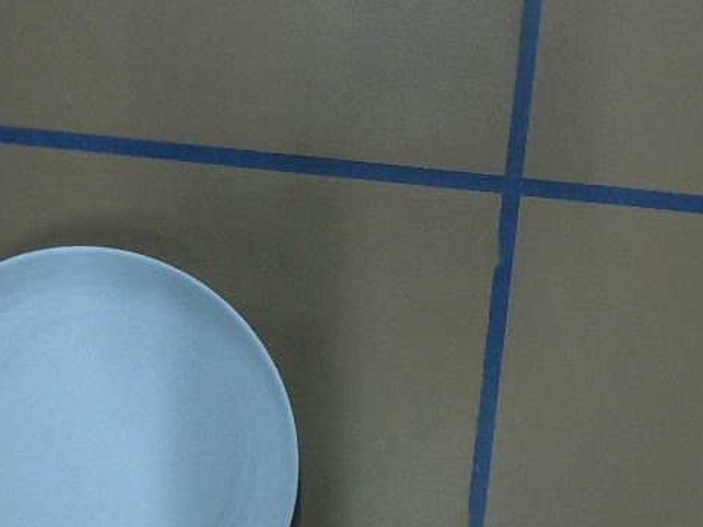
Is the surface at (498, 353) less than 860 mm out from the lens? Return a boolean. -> True
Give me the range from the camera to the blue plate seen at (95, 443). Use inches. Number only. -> 14.9
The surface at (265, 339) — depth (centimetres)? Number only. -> 38.1
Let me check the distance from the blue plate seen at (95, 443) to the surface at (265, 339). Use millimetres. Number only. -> 110
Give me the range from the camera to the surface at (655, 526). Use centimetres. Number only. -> 36.0
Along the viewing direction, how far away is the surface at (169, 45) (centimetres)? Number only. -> 38.7
